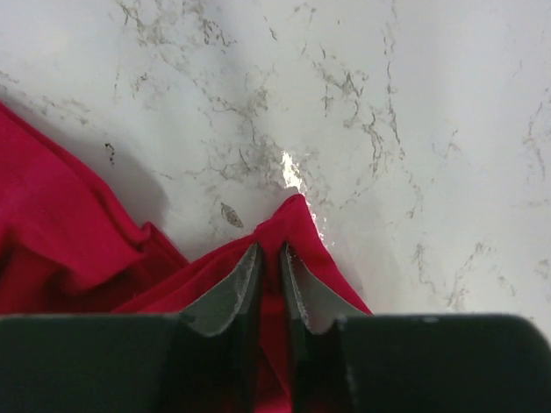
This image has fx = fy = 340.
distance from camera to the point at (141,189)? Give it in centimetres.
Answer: approximately 14.1 centimetres
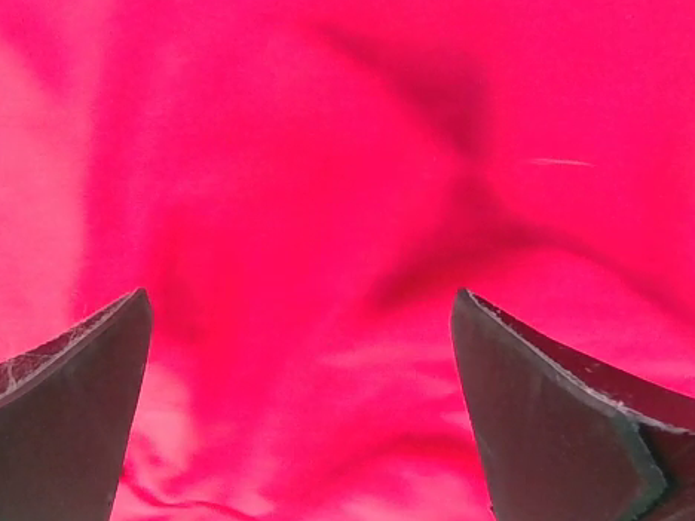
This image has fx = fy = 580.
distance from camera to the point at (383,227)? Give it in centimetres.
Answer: approximately 18.8 centimetres
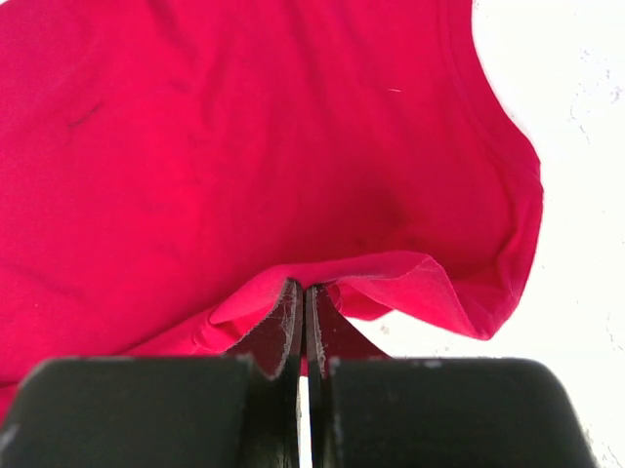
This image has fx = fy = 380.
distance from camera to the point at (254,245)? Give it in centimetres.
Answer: approximately 30.3 centimetres
